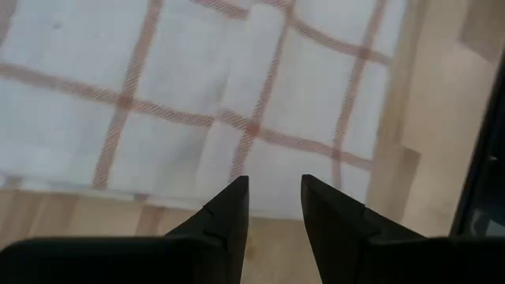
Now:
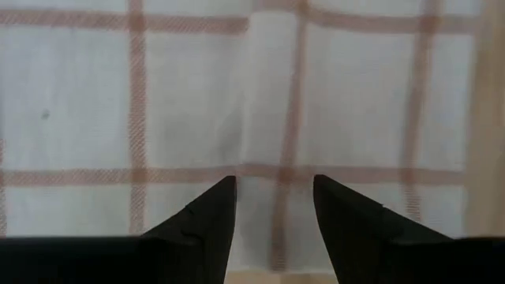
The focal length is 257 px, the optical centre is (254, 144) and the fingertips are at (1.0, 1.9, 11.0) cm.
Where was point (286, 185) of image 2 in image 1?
[251, 138]
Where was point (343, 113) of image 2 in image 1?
[299, 99]
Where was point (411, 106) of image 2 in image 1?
[345, 107]
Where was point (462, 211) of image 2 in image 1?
[368, 189]
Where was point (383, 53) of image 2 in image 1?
[332, 63]
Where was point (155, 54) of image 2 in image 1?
[171, 10]
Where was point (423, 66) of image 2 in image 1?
[357, 80]
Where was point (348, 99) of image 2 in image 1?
[305, 89]
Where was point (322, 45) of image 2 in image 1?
[296, 46]
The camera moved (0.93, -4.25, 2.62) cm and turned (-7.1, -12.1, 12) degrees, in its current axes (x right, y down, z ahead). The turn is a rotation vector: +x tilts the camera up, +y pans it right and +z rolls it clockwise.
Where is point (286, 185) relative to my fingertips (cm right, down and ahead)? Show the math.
Same point in image 1: (251, 138)
Lens distortion: small
With the camera's turn undone = (251, 138) rotated by (7.1, 12.1, -12) degrees = (301, 101)
Parallax in y = 101 - 185 = -84 px
Pixels from centre = 101 - 144 = -43 px
Depth = (focal length * move down - pixels from centre * move ahead) / parallax = (257 * (-4.25) - (-43) * 2.62) / (-84) = (-1092.25 - (-112.66)) / (-84) = -979.59 / (-84) = 11.7 cm
Right of the camera = (x - centre x) * depth / focal length = (286 - 254) * 11.7 / 257 = 1.5 cm
Down from the camera = (y - centre y) * depth / focal length = (185 - 144) * 11.7 / 257 = 1.9 cm
Offset = (right, down, depth) - fingertips = (1.5, 1.9, 11.7) - (1.0, 1.9, 11.0) = (0.5, 0.0, 0.7) cm
Between the fingers? maybe
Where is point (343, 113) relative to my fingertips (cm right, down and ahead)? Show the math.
Same point in image 1: (299, 99)
Lens distortion: small
With the camera's turn undone = (299, 99) rotated by (7.1, 12.1, -12) degrees = (345, 46)
Parallax in y = 46 - 113 = -67 px
Pixels from centre = 46 - 144 = -98 px
Depth = (focal length * move down - pixels from centre * move ahead) / parallax = (257 * (-4.25) - (-98) * 2.62) / (-67) = (-1092.25 - (-256.76)) / (-67) = -835.49 / (-67) = 12.5 cm
Right of the camera = (x - centre x) * depth / focal length = (343 - 254) * 12.5 / 257 = 4.3 cm
Down from the camera = (y - centre y) * depth / focal length = (113 - 144) * 12.5 / 257 = -1.5 cm
Offset = (right, down, depth) - fingertips = (4.3, -1.5, 12.5) - (1.0, 1.9, 11.0) = (3.3, -3.4, 1.5) cm
Between the fingers? no
